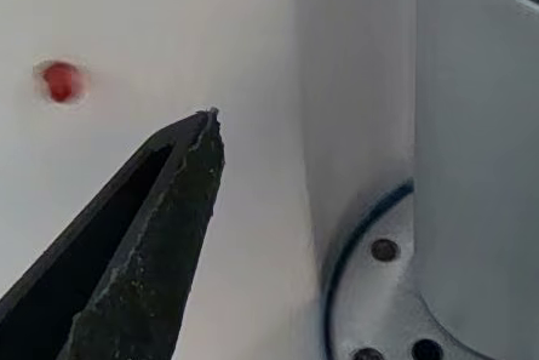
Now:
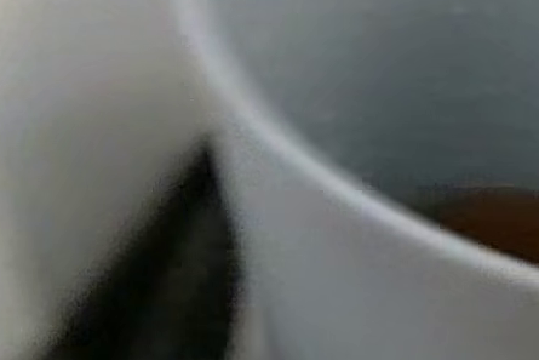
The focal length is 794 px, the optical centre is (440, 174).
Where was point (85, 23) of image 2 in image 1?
out of view
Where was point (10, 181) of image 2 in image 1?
[278, 17]
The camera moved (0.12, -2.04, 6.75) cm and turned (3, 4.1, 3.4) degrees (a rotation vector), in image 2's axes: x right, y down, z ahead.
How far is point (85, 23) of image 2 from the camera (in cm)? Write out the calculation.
Same point in image 1: out of view, so can't triangulate
Estimated depth ≈ 8.1 cm
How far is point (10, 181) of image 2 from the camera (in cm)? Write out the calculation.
Same point in image 1: (278, 17)
Lens distortion: small
With the camera's turn undone = (278, 17) rotated by (-3, -4.1, -3.4) degrees = (212, 69)
Shift in x = 212 − 10 = 202 px
Pixels from centre = 212 − 440 = -228 px
Depth = (focal length × move right − pixels from centre × move ahead) / shift = (794 × 0.12 − (-228) × 6.75) / 202 = (95.28 − (-1539)) / 202 = 1634.28 / 202 = 8.1 cm
